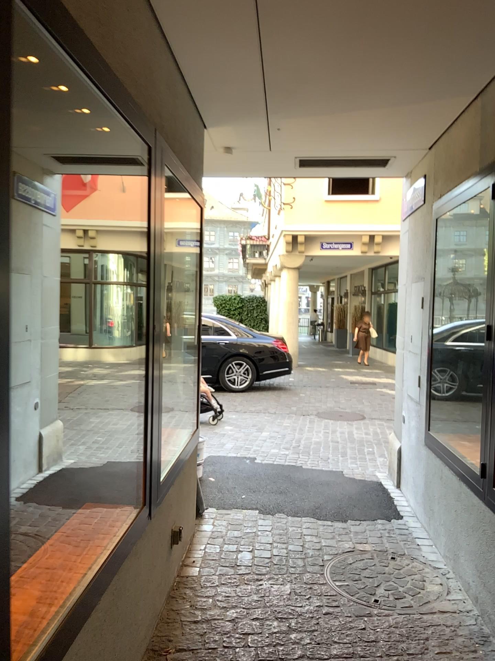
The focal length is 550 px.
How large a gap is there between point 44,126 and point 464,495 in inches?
105

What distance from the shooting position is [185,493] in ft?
10.6

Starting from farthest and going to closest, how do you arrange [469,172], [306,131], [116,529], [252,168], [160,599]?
[252,168]
[306,131]
[469,172]
[160,599]
[116,529]

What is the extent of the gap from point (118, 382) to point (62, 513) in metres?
0.56

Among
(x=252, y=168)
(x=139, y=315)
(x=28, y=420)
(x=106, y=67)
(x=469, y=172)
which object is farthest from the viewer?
(x=252, y=168)

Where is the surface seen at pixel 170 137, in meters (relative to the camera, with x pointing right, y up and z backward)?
(-0.37, 0.90, -2.59)

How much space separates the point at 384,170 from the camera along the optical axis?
4508 mm

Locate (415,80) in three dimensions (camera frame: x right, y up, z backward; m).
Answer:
(0.81, 1.21, -2.69)

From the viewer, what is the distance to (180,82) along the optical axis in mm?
2730

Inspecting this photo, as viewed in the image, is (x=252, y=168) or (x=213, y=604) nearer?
(x=213, y=604)

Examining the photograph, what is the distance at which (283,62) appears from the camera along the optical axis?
2.51 meters

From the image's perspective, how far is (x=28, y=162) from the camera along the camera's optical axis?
5.74 ft

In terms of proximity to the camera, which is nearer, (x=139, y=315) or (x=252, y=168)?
(x=139, y=315)

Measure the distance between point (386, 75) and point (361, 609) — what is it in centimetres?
260

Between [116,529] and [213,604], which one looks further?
[213,604]

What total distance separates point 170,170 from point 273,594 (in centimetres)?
222

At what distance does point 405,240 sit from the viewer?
14.9 feet

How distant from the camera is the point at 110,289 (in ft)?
7.39

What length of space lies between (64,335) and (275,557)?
6.22ft

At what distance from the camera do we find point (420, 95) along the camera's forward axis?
289 cm

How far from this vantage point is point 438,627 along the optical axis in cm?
259

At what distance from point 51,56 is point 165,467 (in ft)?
6.85

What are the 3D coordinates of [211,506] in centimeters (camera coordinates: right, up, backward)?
(-27, -131, -406)
